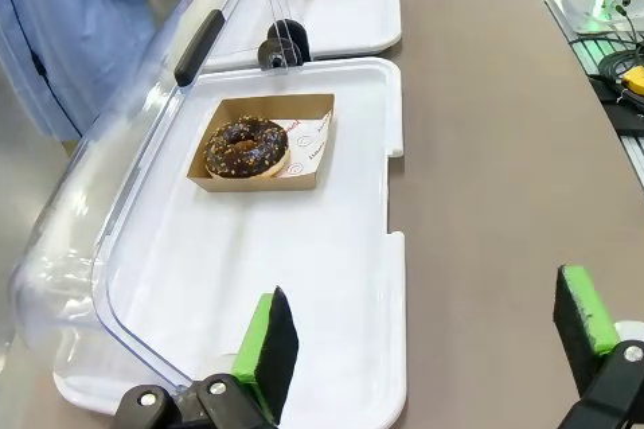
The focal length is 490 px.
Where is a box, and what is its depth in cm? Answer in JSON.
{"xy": [308, 112], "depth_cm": 56.7}
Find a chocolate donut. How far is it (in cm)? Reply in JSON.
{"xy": [249, 147], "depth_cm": 50.7}
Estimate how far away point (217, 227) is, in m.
0.460
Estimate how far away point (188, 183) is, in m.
0.506
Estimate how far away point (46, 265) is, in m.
0.228
